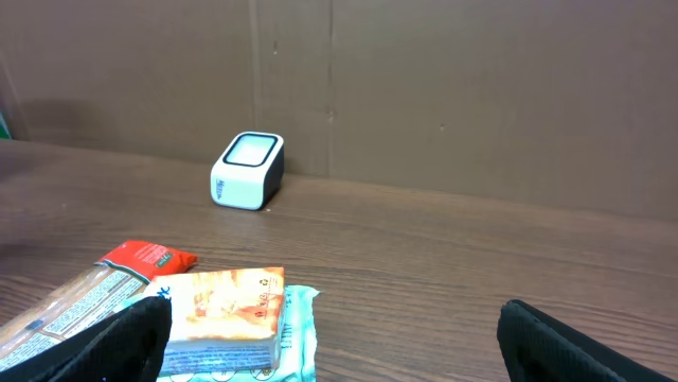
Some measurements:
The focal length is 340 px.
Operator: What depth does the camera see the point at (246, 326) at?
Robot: Approximately 15.9cm.
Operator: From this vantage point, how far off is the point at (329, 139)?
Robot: Approximately 63.0cm.
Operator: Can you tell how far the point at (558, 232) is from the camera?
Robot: Approximately 49.9cm.
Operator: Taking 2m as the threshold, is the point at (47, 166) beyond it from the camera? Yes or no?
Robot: No.
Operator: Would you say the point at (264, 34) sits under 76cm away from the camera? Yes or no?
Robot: Yes.
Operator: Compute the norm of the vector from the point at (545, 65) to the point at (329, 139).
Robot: Approximately 35.5cm.
